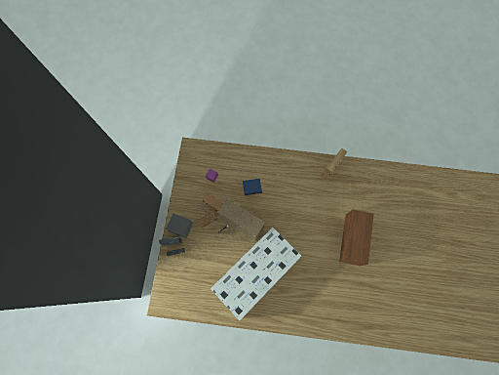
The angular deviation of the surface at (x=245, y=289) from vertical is 90°.
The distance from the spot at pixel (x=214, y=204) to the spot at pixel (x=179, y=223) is 11.6 centimetres.
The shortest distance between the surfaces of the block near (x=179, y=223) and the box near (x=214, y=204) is 6.9 centimetres.
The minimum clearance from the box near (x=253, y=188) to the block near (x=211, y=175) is 8.0 centimetres.
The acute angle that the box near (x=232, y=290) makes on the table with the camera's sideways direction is 44°.
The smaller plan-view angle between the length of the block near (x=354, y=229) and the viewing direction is 12°.
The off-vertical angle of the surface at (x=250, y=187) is 89°.
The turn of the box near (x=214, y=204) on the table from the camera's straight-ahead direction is 56°.
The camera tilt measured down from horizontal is 73°.
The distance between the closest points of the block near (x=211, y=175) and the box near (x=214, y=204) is 4.1 centimetres.
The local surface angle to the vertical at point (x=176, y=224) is 90°.
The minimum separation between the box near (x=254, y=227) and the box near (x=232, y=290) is 1.1 centimetres.
